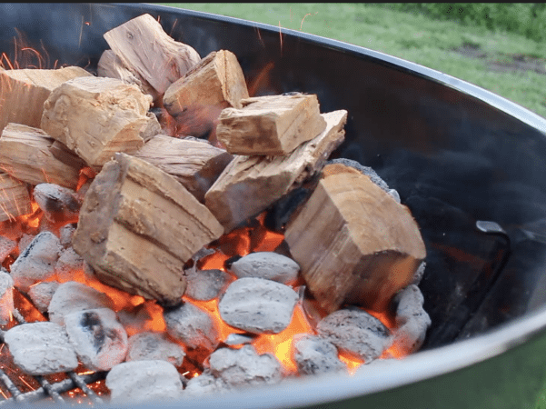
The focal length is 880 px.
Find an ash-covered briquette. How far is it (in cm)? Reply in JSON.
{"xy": [143, 381], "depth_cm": 57.4}
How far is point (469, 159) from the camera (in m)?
0.68
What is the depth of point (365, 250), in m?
0.60
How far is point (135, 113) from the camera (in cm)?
70.3
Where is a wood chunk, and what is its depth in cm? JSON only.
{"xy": [142, 228], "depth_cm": 62.4}
